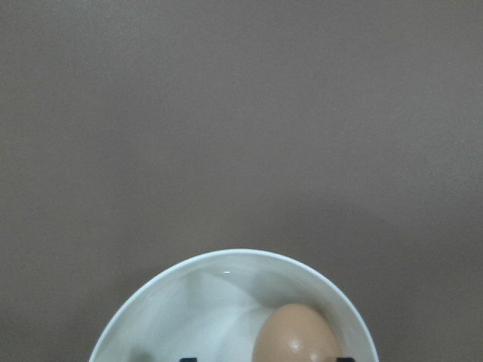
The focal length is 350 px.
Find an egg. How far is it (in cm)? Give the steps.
Pixel: (293, 335)
Opposite edges: (259, 332), (333, 332)
Size in pixels = 333 - 259 = 74 px
True size ≈ 3.4 cm
Depth = focal length · true size / size in pixels = 350 · 3.4 / 74 = 16.1 cm
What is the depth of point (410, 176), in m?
0.208
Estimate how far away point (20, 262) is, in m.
0.174
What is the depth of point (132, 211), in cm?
18.4
